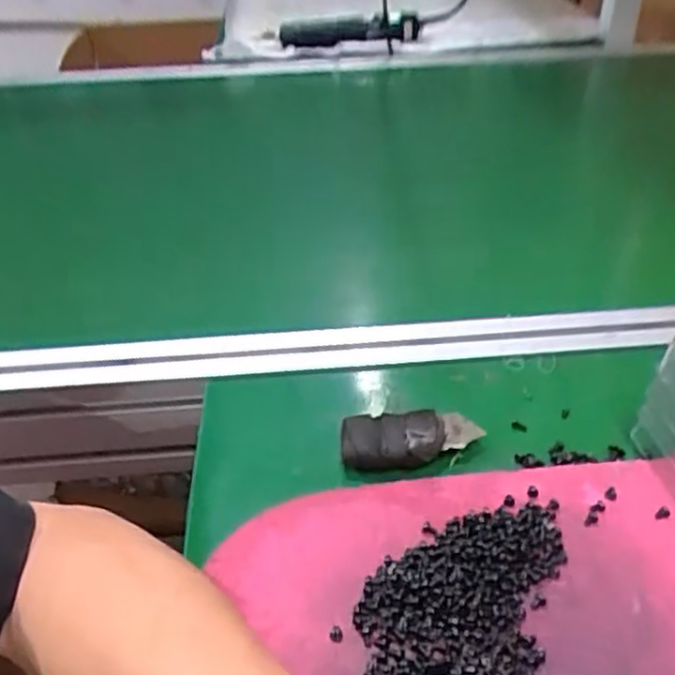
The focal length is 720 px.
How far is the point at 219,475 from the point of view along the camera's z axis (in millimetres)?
369

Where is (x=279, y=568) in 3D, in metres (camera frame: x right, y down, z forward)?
(-0.025, 0.101, 0.314)

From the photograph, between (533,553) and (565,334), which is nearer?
(533,553)

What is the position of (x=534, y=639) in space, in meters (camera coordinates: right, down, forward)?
(0.078, 0.119, 0.284)

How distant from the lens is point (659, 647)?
28.2 cm

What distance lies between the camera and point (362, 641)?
286 mm

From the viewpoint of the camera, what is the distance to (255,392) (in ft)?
1.392

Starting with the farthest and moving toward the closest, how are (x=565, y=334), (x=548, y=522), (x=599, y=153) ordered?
(x=599, y=153) > (x=565, y=334) > (x=548, y=522)

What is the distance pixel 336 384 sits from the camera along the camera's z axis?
42.1 cm

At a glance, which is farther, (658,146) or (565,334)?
(658,146)

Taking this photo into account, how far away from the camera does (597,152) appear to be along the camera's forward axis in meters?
0.974

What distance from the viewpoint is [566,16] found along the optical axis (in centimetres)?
105.2

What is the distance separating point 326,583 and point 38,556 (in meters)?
0.119

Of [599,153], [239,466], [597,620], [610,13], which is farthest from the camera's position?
[599,153]

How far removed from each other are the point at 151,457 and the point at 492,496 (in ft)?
0.785

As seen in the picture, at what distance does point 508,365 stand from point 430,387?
4.7 cm

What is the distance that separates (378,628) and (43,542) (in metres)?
0.144

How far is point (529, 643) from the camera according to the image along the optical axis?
28.2cm

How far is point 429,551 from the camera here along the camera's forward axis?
31.3 centimetres

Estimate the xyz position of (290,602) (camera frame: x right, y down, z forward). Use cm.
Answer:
(-2.0, 11.1, 30.1)

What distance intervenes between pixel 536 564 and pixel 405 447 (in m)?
0.085

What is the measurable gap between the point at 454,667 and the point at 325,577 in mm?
64
